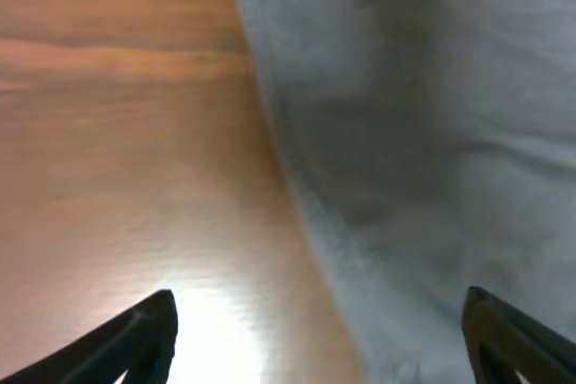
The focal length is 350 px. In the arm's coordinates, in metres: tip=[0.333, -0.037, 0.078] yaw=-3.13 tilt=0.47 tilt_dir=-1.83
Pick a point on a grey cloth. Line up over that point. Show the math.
Grey cloth: pixel (465, 110)
Going straight down, the gripper lands at: (295, 260)
Error right in the image ≈ 0.090 m
Error up in the image ≈ 0.081 m
Image right, in the arm's axes = (cos(yaw), sin(yaw)) = (cos(-3.13), sin(-3.13)) = (-1.000, -0.012)
Image up, in the arm's axes = (-sin(yaw), cos(yaw)) = (0.012, -1.000)
Move = error right × image right + error up × image up = 0.090 × (-1.000, -0.012) + 0.081 × (0.012, -1.000) = (-0.089, -0.082) m
Target = tip + move = (0.333, -0.037) + (-0.089, -0.082) = (0.244, -0.119) m
Length of the move = √((-0.089)² + (-0.082)²) = 0.121 m
Lined up to begin with (within 0.02 m)? 0.121 ≥ 0.02, so no
